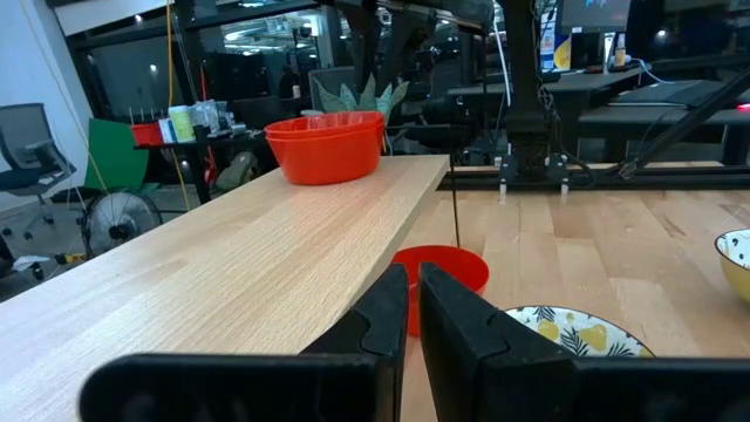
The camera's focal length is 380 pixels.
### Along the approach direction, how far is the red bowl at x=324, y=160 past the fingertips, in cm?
Looks like 25.6 centimeters.

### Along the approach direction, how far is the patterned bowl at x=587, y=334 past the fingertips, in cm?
Looks like 14.2 centimeters.

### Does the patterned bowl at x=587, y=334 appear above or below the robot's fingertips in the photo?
The patterned bowl at x=587, y=334 appears below the robot's fingertips in the photo.

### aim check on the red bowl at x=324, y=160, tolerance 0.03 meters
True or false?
False

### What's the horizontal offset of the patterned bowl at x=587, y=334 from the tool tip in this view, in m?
It comes to 0.149 meters right.

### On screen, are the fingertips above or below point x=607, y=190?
In the frame, the fingertips are below point x=607, y=190.

